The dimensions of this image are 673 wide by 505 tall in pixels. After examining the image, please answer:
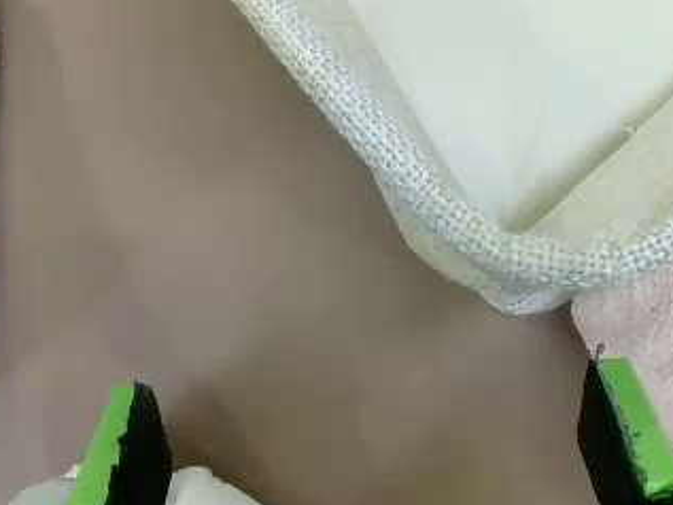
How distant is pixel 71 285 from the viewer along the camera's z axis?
0.869 feet

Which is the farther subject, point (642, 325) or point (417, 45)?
point (417, 45)

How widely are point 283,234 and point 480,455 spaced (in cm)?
9.7

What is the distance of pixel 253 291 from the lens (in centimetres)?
25.4

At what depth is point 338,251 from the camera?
25.0 centimetres

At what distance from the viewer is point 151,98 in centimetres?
26.1

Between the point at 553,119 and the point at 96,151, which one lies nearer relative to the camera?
the point at 553,119

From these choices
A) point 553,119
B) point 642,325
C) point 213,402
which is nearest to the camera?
point 642,325

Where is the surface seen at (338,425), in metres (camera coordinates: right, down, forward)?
(0.001, 0.057, 0.249)

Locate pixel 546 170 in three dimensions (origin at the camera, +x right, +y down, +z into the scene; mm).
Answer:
(66, -25, 234)

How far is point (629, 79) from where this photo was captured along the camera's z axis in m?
0.229

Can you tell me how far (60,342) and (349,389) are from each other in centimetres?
10.5

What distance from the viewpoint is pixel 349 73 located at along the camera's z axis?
115 millimetres

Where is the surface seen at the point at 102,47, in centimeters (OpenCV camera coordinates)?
(-8.5, -7.3, 26.4)

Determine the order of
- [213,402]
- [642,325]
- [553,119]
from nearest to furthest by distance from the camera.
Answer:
[642,325] < [553,119] < [213,402]

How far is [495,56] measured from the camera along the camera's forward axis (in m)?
0.237

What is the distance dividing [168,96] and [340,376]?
0.369 feet

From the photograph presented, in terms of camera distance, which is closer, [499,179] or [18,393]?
[499,179]

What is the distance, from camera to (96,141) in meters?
0.264

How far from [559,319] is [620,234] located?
134mm

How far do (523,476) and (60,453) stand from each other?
0.535 ft

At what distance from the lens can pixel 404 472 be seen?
0.246m

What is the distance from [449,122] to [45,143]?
14.6 cm
